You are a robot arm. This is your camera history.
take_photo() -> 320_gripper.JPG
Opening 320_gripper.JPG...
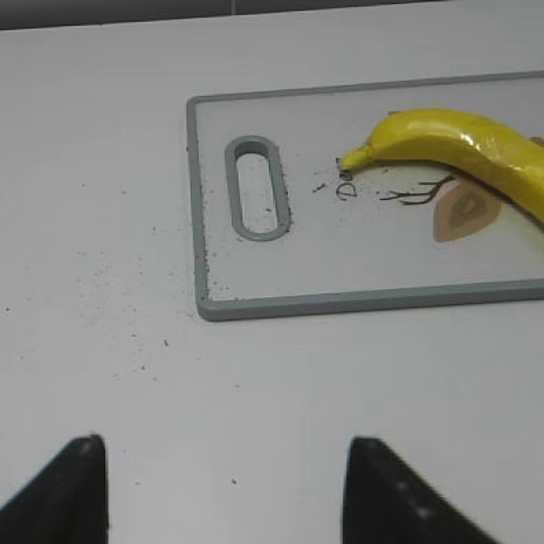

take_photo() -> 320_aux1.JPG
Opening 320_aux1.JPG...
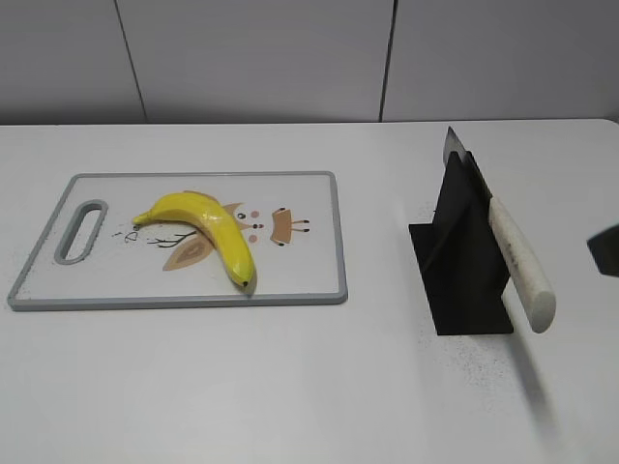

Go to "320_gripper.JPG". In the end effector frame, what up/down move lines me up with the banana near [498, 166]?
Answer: 0.6 centimeters up.
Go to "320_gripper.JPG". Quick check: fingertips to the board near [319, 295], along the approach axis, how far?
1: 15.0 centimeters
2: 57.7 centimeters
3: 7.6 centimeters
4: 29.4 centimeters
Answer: 4
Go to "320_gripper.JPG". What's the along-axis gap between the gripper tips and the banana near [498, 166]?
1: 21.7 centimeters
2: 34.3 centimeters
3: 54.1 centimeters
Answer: 2
